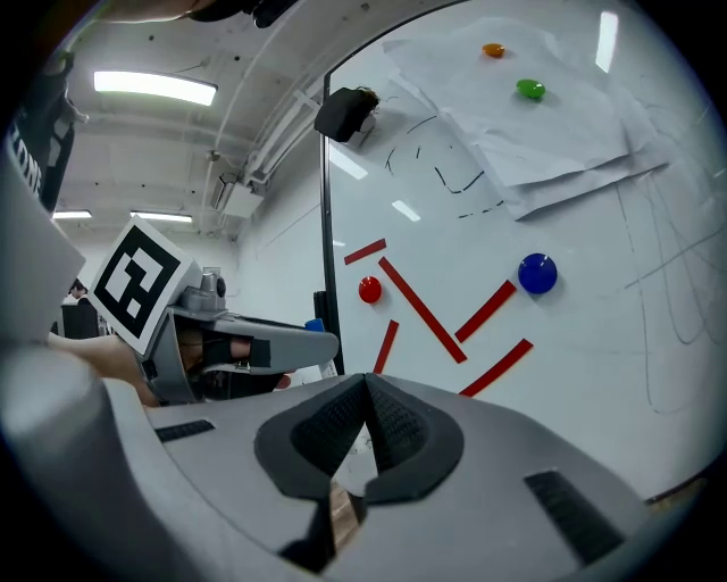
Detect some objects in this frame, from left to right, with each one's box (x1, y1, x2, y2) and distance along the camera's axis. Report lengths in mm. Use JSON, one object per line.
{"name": "red strip", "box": [344, 239, 386, 265], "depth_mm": 187}
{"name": "red round magnet", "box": [359, 276, 382, 304], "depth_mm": 186}
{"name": "red strip", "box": [374, 321, 399, 374], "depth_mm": 179}
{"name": "red strip", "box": [379, 257, 467, 364], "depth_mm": 156}
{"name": "red strip", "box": [456, 281, 516, 343], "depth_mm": 112}
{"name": "red strip", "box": [460, 339, 533, 397], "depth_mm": 113}

